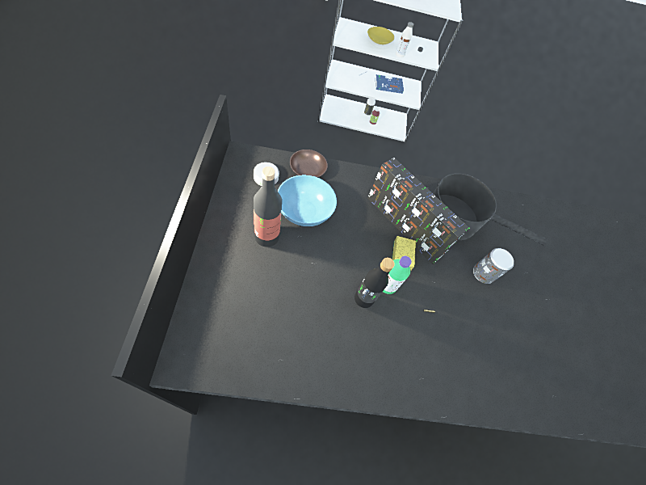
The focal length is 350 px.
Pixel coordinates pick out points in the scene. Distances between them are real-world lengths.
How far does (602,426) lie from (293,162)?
3.926 feet

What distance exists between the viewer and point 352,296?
1033 millimetres

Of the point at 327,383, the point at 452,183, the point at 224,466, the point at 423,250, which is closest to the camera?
the point at 327,383

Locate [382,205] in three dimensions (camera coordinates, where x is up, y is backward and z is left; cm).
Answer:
(12.4, -118.1, -20.0)

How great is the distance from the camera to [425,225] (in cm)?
106.2

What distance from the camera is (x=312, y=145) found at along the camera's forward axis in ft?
7.66

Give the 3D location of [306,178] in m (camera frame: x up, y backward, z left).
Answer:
(0.212, -1.156, 0.055)

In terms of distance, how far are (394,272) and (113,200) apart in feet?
5.46

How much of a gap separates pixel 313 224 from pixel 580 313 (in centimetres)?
89.7

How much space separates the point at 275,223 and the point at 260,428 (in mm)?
974

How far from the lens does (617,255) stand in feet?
4.16

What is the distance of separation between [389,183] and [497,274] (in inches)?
16.78

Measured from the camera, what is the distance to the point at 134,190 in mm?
1955

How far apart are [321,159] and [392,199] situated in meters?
0.30

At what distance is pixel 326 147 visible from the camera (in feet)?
7.69

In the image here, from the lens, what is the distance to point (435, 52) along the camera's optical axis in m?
2.10

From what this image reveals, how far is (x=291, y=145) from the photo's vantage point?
2307 millimetres

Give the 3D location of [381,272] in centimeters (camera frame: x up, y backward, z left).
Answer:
(-7.4, -85.6, -14.3)

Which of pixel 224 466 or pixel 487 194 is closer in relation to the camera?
pixel 487 194

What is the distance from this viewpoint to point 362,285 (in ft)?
3.12

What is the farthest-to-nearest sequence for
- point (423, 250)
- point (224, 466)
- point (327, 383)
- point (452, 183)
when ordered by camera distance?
point (224, 466) > point (452, 183) > point (423, 250) > point (327, 383)

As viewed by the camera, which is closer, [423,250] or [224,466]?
[423,250]

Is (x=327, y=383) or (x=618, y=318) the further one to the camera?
(x=618, y=318)
